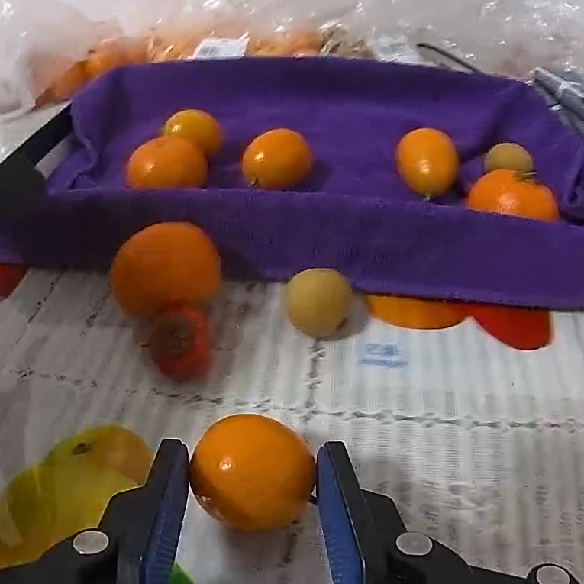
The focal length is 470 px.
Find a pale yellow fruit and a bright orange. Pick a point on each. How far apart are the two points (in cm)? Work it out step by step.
Pale yellow fruit: at (317, 299), depth ~ 16.1 cm
Bright orange: at (253, 471), depth ~ 10.9 cm
Gap in the image plane ~ 5.0 cm
Depth gap = 16.1 - 10.9 = 5.2 cm
Distance = sqrt(gap in the image plane**2 + depth gap**2) = sqrt(5.0**2 + 5.2**2) = 7.2 cm
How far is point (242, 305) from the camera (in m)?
0.189
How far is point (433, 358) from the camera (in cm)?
16.4
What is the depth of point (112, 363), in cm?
17.3
